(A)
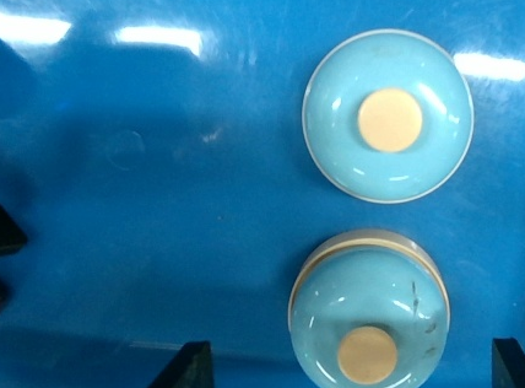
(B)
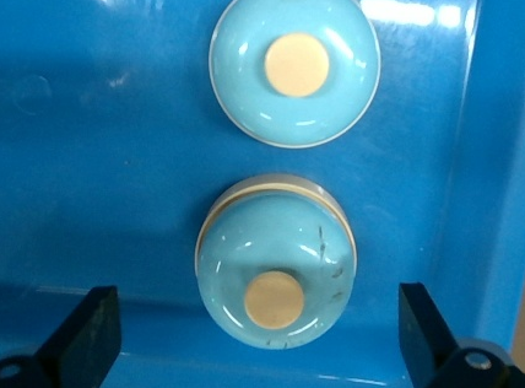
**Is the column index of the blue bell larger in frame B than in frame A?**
No

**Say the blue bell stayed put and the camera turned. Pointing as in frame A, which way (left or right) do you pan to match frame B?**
Right

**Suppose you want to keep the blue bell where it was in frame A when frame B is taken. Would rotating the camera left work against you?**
No

